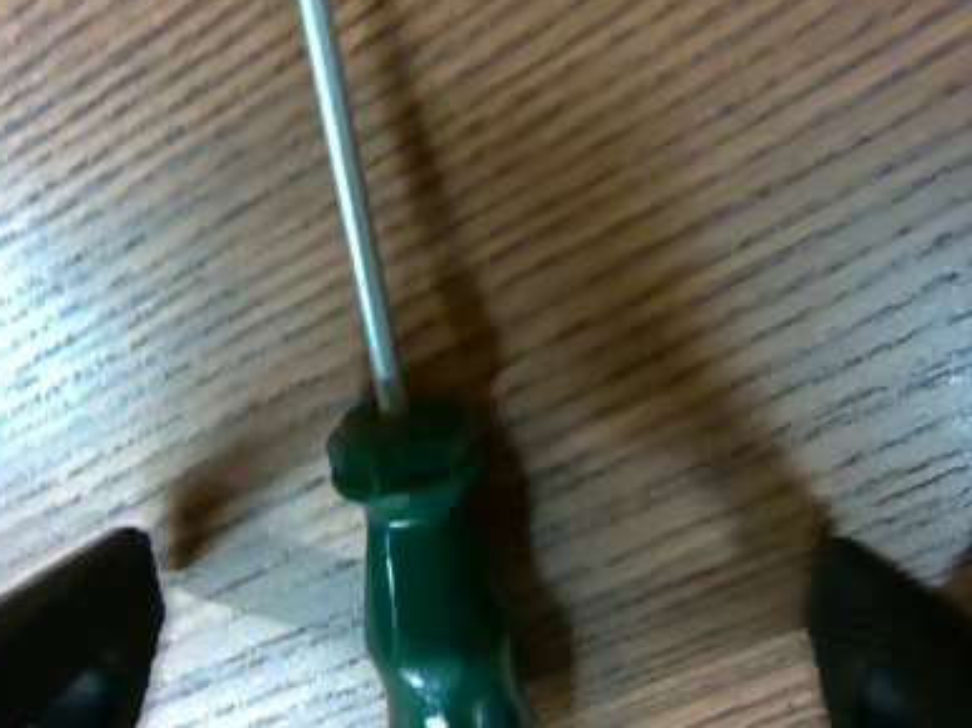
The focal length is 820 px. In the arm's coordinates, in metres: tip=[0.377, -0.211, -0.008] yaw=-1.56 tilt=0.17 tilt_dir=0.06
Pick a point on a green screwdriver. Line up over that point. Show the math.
Green screwdriver: at (408, 440)
Where the gripper would land: (480, 572)
Error right in the picture ≈ -0.008 m
Error up in the picture ≈ 0.020 m
Picture right, in the arm's axes = (cos(yaw), sin(yaw)) = (cos(-1.56), sin(-1.56)) = (0.011, -1.000)
Picture up, in the arm's axes = (-sin(yaw), cos(yaw)) = (1.000, 0.011)
Move = error right × picture right + error up × picture up = -0.008 × (0.011, -1.000) + 0.020 × (1.000, 0.011) = (0.020, 0.008) m
Goal = tip + move = (0.377, -0.211) + (0.020, 0.008) = (0.397, -0.203) m
Distance to move = √(0.020² + 0.008²) = 0.022 m
Already lined up (within 0.02 m)? 0.022 ≥ 0.02, so no
